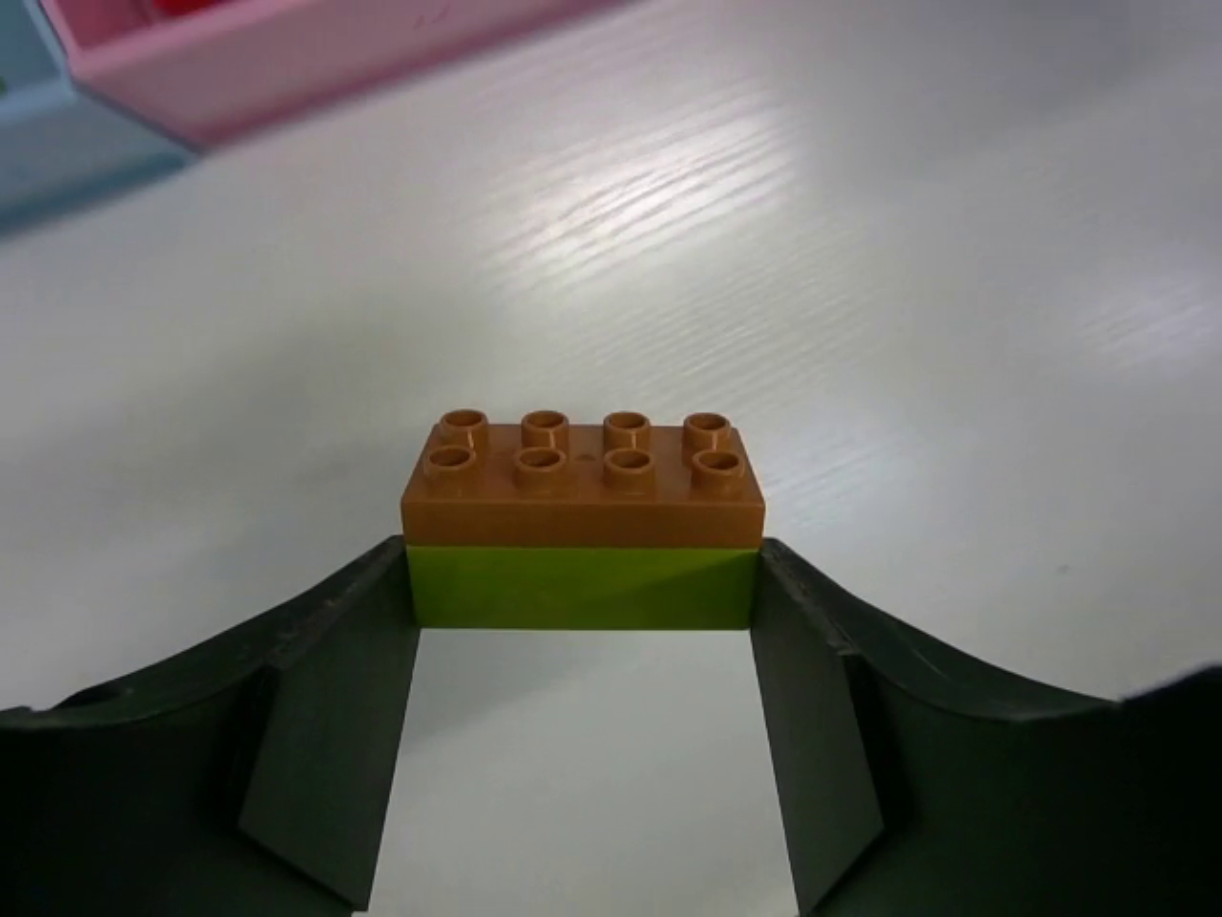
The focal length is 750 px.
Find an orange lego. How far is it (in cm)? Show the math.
Pixel: (541, 482)
Edge pixels: (411, 477), (757, 482)
Apparent size = sqrt((757 - 411)^2 + (482 - 477)^2) = 346 px
Actual size: about 6.3 cm
Depth = focal length * actual size / apparent size = 750 * 6.3 / 346 = 13.7 cm
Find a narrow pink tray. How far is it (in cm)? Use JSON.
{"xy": [222, 71], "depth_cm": 17.1}
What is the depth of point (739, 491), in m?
0.135
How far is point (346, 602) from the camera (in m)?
0.106
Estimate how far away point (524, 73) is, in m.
0.236
